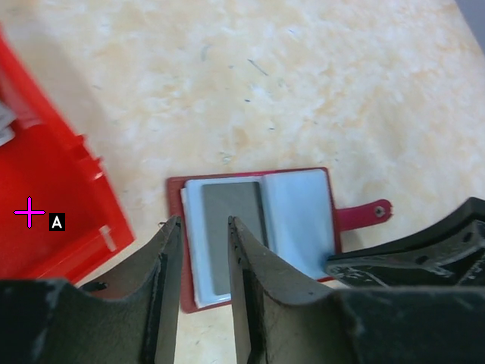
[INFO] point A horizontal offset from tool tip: left by 4.7 inches
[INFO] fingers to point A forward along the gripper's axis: 1.8 inches
